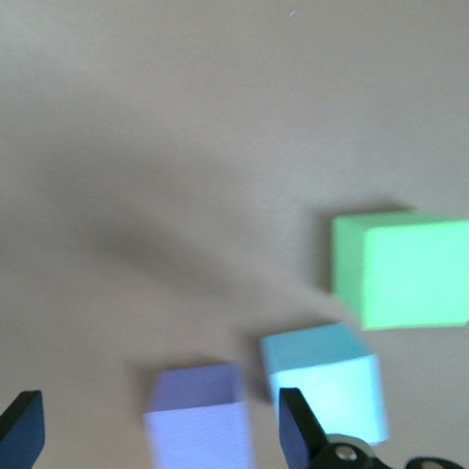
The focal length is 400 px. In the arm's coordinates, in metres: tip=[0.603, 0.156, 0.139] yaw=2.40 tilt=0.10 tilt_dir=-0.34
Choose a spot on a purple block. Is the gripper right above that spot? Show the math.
Purple block: at (199, 426)
Where the gripper would land: (189, 301)
Offset right in the image ≈ 0.010 m
Offset up in the image ≈ -0.069 m
Image right, in the arm's axes = (cos(yaw), sin(yaw)) = (cos(2.40), sin(2.40)) = (-0.737, 0.675)
Image up, in the arm's axes = (-sin(yaw), cos(yaw)) = (-0.675, -0.737)
Move = offset right × image right + offset up × image up = 0.010 × (-0.737, 0.675) + (-0.069) × (-0.675, -0.737) = (0.039, 0.058) m
Goal = tip + move = (0.603, 0.156) + (0.039, 0.058) = (0.642, 0.214) m
Length of the move = √(0.039² + 0.058²) = 0.070 m
Lined up (within 0.02 m)? 0.070 ≥ 0.02, so no
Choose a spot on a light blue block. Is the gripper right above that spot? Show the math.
Light blue block: at (325, 381)
Where the gripper would land: (189, 301)
Offset right in the image ≈ 0.089 m
Offset up in the image ≈ -0.036 m
Image right, in the arm's axes = (cos(yaw), sin(yaw)) = (cos(2.40), sin(2.40)) = (-0.737, 0.675)
Image up, in the arm's axes = (-sin(yaw), cos(yaw)) = (-0.675, -0.737)
Move = offset right × image right + offset up × image up = 0.089 × (-0.737, 0.675) + (-0.036) × (-0.675, -0.737) = (-0.041, 0.087) m
Goal = tip + move = (0.603, 0.156) + (-0.041, 0.087) = (0.562, 0.243) m
Length of the move = √((-0.041)² + 0.087²) = 0.096 m
Lined up (within 0.02 m)? 0.096 ≥ 0.02, so no
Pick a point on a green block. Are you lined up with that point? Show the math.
Green block: at (405, 269)
Where the gripper would land: (189, 301)
Offset right in the image ≈ 0.129 m
Offset up in the image ≈ 0.035 m
Image right, in the arm's axes = (cos(yaw), sin(yaw)) = (cos(2.40), sin(2.40)) = (-0.737, 0.675)
Image up, in the arm's axes = (-sin(yaw), cos(yaw)) = (-0.675, -0.737)
Move = offset right × image right + offset up × image up = 0.129 × (-0.737, 0.675) + 0.035 × (-0.675, -0.737) = (-0.119, 0.061) m
Goal = tip + move = (0.603, 0.156) + (-0.119, 0.061) = (0.484, 0.217) m
Length of the move = √((-0.119)² + 0.061²) = 0.134 m
Lined up (within 0.02 m)? 0.134 ≥ 0.02, so no
